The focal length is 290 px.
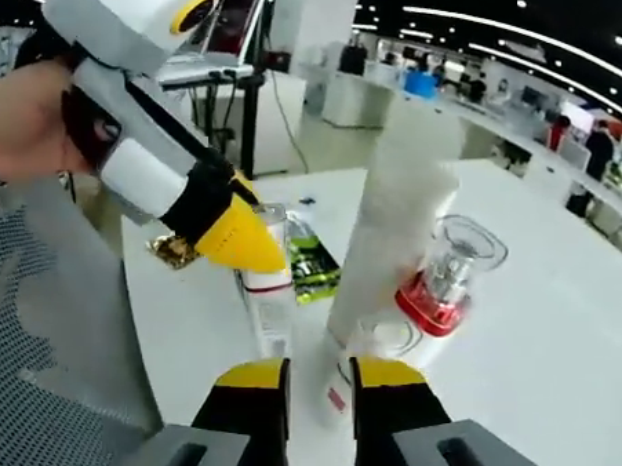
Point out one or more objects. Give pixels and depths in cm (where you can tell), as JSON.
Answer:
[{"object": "red band", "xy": [433, 310]}, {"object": "small clear jar", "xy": [381, 334]}, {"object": "white tube", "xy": [397, 230], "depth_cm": 15.3}]

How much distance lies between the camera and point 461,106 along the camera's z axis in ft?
9.273

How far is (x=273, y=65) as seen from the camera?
3.858 metres

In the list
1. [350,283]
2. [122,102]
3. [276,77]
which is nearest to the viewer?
[122,102]

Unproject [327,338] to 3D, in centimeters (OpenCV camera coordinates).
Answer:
(1.5, 9.8, 25.8)

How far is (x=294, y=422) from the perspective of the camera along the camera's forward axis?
0.616ft

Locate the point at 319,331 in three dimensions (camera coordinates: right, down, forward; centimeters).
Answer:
(0.7, 9.3, 26.3)

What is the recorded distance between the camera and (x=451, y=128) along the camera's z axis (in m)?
2.324

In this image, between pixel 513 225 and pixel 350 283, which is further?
pixel 513 225

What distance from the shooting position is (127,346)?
21.0cm

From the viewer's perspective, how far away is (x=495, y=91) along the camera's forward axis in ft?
13.425

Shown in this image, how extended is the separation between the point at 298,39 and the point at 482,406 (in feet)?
14.516

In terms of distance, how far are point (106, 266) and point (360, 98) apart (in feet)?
12.029

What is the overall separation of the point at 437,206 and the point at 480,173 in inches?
32.47

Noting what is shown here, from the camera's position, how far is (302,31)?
135.72 inches

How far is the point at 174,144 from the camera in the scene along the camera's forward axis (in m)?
0.107

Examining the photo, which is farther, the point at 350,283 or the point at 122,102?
the point at 350,283

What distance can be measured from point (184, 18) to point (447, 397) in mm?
327
